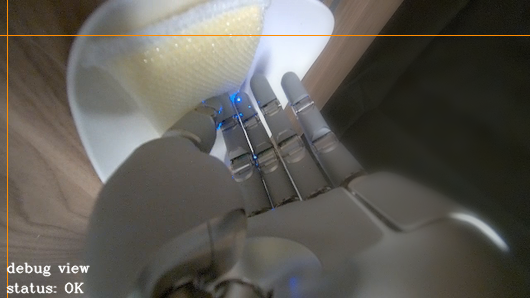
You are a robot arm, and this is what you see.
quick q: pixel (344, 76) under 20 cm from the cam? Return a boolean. false
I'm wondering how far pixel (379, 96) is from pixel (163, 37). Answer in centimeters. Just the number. 48.7
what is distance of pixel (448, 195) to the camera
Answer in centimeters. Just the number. 42.8
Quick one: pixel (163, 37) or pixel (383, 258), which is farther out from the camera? pixel (163, 37)
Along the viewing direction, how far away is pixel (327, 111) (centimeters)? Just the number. 56.1
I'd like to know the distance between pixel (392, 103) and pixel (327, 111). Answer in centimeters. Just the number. 17.0
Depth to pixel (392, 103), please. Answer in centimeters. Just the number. 42.6
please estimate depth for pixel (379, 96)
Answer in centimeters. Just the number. 43.9
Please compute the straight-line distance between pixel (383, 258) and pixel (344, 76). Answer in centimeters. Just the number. 41.2
